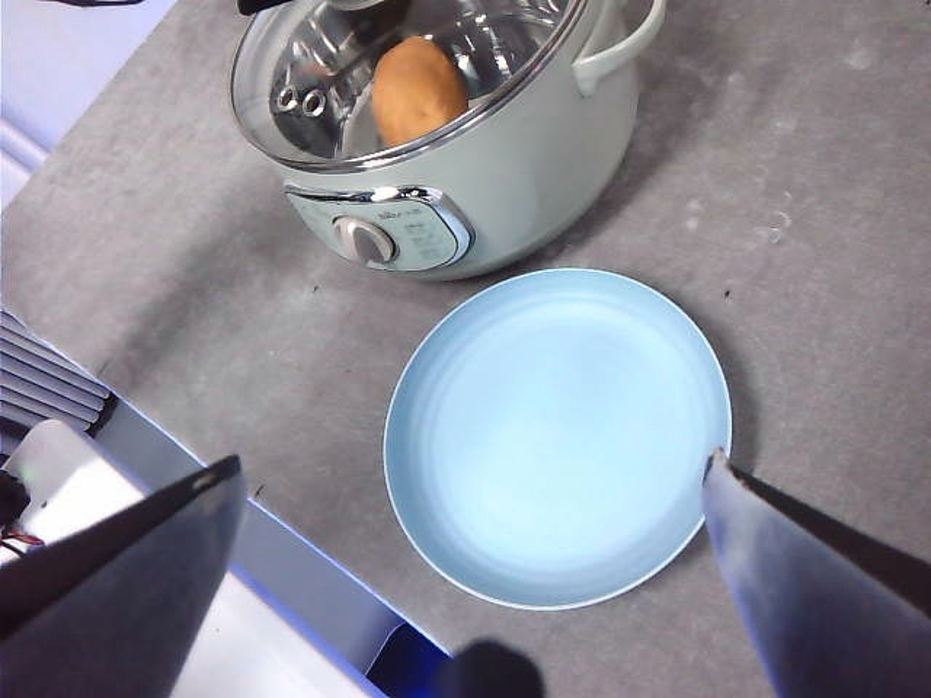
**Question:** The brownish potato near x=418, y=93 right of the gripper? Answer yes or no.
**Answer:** No

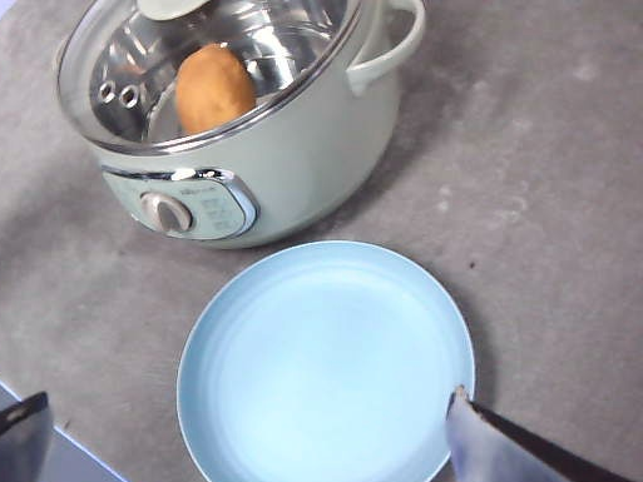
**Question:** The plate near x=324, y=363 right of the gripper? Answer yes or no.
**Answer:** Yes

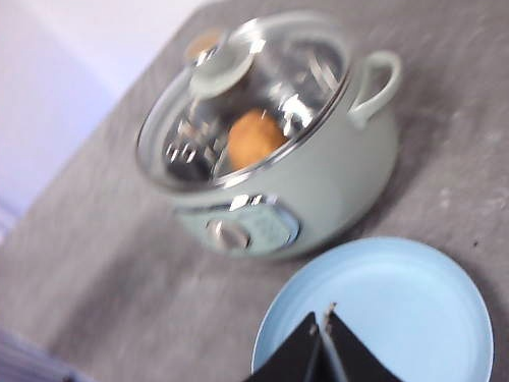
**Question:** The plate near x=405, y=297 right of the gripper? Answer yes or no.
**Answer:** Yes

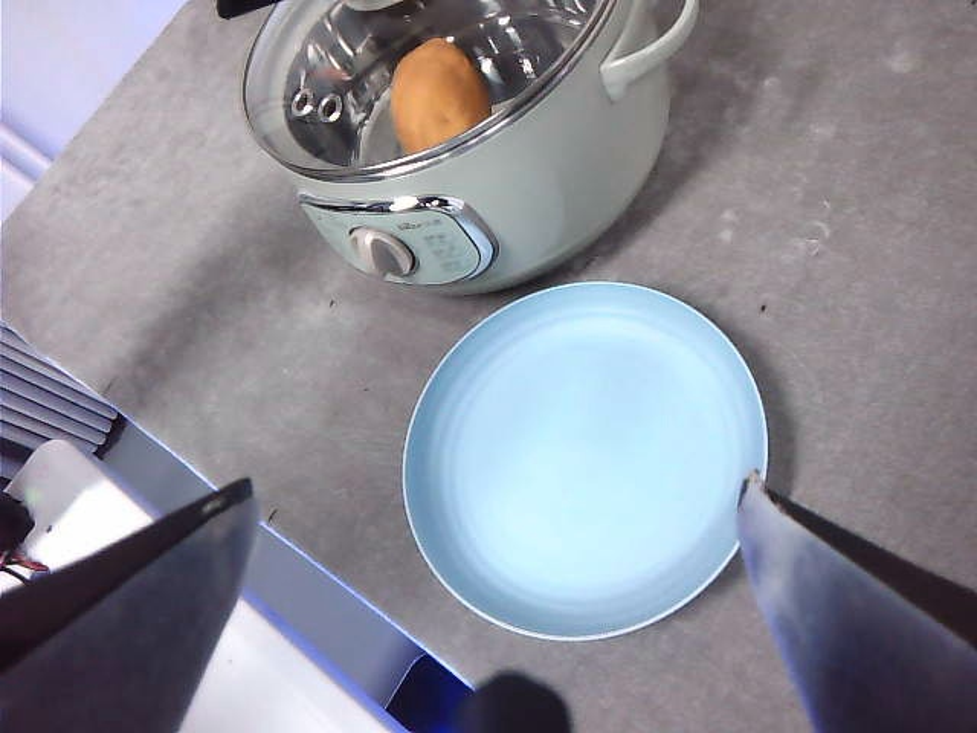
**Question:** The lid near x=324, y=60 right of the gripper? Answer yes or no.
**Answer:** No

